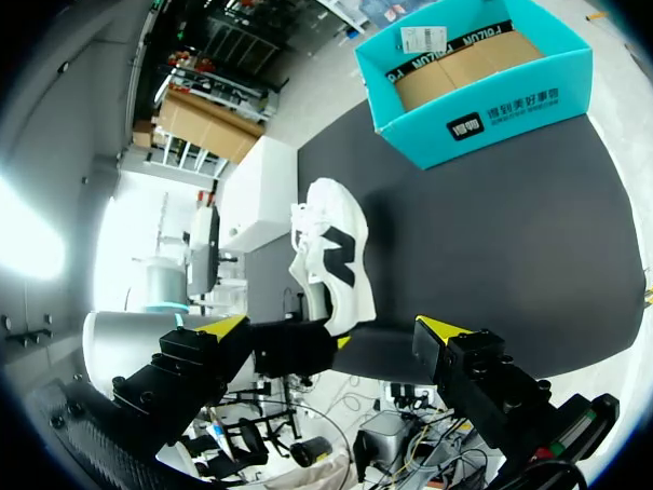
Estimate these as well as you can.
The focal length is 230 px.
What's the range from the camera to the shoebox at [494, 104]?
Approx. 0.209 m.
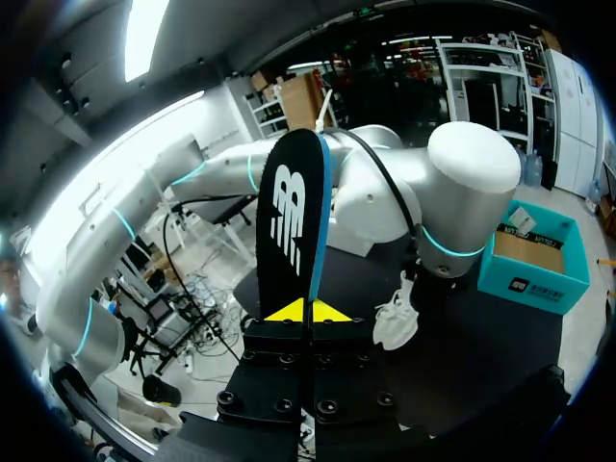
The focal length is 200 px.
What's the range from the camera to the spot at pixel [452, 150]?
Approx. 0.125 m.
